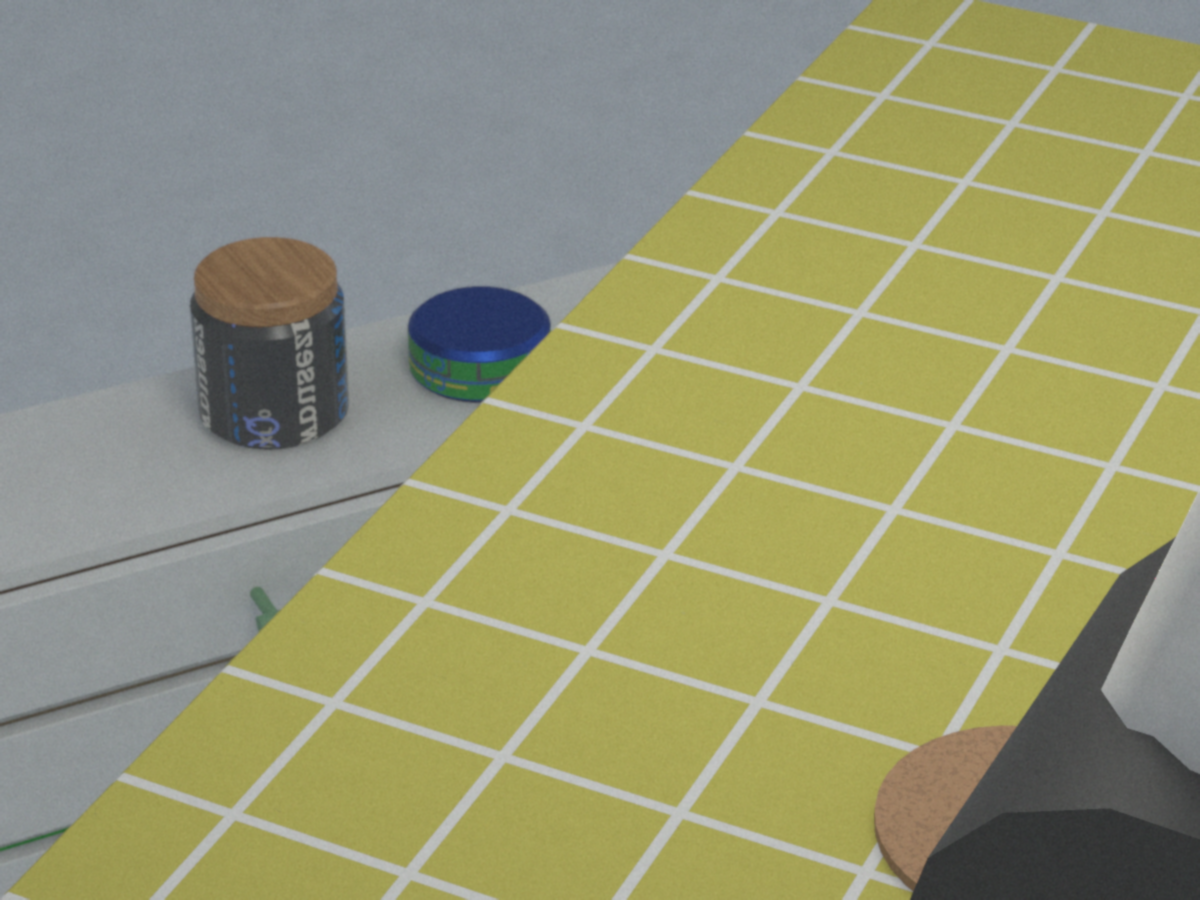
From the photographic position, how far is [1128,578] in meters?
0.677

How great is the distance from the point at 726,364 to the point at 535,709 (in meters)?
0.212

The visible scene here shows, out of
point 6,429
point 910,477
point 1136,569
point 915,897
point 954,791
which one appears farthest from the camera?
point 6,429

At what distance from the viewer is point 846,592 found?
93.5 centimetres

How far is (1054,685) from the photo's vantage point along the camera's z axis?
64.5 centimetres

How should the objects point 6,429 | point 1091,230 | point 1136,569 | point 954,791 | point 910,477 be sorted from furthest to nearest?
1. point 6,429
2. point 1091,230
3. point 910,477
4. point 954,791
5. point 1136,569

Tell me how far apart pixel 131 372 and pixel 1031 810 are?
205.9cm

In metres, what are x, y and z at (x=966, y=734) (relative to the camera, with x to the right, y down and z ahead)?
(0.110, 0.085, 0.869)

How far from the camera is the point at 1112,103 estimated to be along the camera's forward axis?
1.232 m

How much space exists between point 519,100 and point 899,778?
87.99 inches

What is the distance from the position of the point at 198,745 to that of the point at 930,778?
0.218 m

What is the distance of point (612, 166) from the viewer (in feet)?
9.544

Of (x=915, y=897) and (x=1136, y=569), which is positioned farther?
(x=1136, y=569)

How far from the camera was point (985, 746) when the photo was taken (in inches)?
34.01

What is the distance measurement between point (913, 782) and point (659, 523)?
0.156m

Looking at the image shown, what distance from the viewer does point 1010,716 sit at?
2.895ft

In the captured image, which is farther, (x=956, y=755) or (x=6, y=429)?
(x=6, y=429)

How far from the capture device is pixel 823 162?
3.887 feet

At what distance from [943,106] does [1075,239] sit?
0.122m

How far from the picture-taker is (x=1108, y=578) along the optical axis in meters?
0.943

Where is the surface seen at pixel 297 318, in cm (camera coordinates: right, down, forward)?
(-16.9, -7.3, 161.4)

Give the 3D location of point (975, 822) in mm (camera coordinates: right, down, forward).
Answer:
(78, 77, 597)

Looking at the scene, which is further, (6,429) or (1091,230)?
(6,429)
